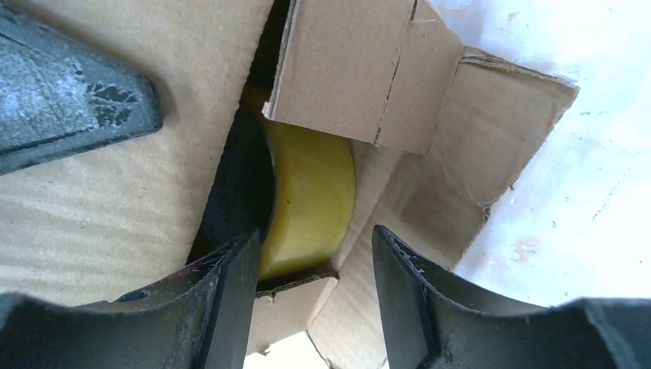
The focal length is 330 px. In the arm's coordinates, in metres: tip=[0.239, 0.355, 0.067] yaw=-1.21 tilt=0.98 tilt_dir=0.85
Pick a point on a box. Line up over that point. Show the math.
Box: at (446, 113)
Spot straight below the gripper: (358, 222)
Error right in the image ≈ 0.047 m
Error up in the image ≈ 0.053 m
Image right, in the arm's axes = (cos(yaw), sin(yaw)) = (cos(-1.21), sin(-1.21)) = (0.353, -0.936)
Image up, in the arm's axes = (-sin(yaw), cos(yaw)) = (0.936, 0.353)
Move = error right * image right + error up * image up = 0.047 * (0.353, -0.936) + 0.053 * (0.936, 0.353) = (0.066, -0.025) m
Goal = tip + move = (0.239, 0.355) + (0.066, -0.025) = (0.305, 0.330) m
Distance to move = sqrt(0.066^2 + (-0.025)^2) = 0.071 m
Lined up to begin with (within 0.02 m)? 0.071 >= 0.02, so no
